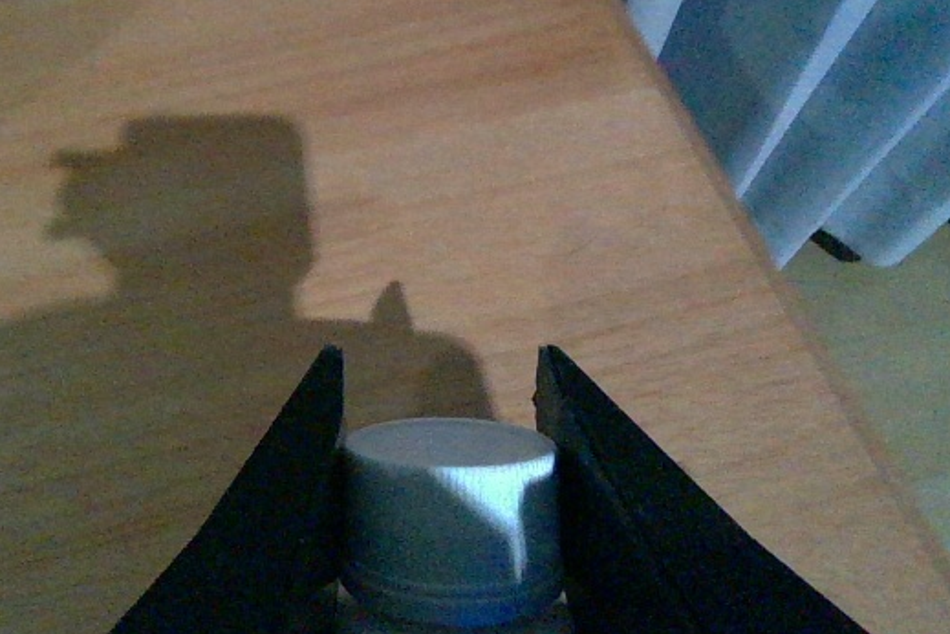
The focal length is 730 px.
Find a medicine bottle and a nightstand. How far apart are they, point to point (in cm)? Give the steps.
Medicine bottle: at (449, 515), depth: about 7.5 cm
Nightstand: at (343, 39), depth: about 24.0 cm
Difference across the image: about 9.0 cm
Depth difference = 24.0 - 7.5 = 16.5 cm
Distance = sqrt(difference across the image^2 + depth difference^2) = sqrt(9.0^2 + 16.5^2) = 18.8 cm
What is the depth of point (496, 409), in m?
0.172
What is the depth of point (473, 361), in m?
0.179
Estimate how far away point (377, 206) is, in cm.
20.4
